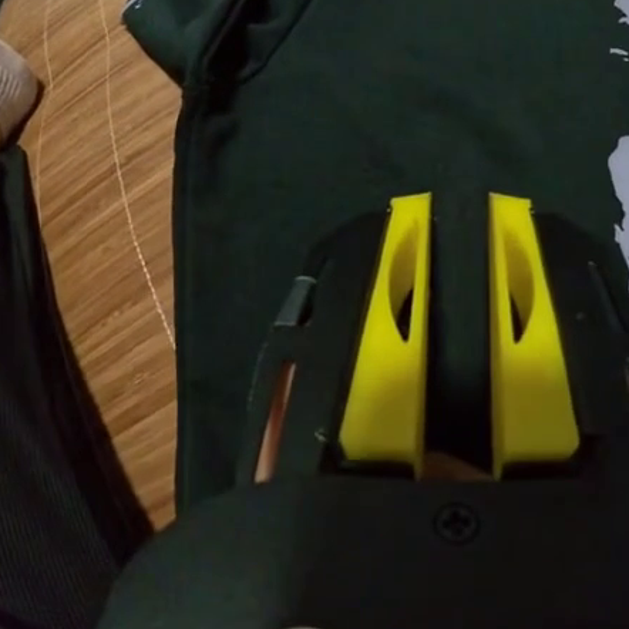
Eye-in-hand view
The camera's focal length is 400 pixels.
Q: Estimate, in the real 3D scene, the distance from the surface at column 624, row 501 to the surface at column 278, row 26.
A: 29.5 centimeters
Q: Distance of the surface at column 513, row 67 from the lens?
A: 17.9 centimeters
Q: How far is the surface at column 624, row 501 from me, looking through this camera?
A: 4.5 centimeters
Q: Give an estimate of the distance between the surface at column 458, row 70 and the surface at column 387, row 63.
A: 4.3 centimeters
Q: How far does the camera sit from the surface at column 188, row 189?
A: 22.3 centimeters
Q: How far away from the viewer does the surface at column 369, row 29 sit?
A: 21.0 centimeters
Q: i need the depth for the surface at column 278, row 26
A: 22.9 centimeters
Q: how far away is the surface at column 387, row 63 from the camera in this shot
A: 20.2 centimeters
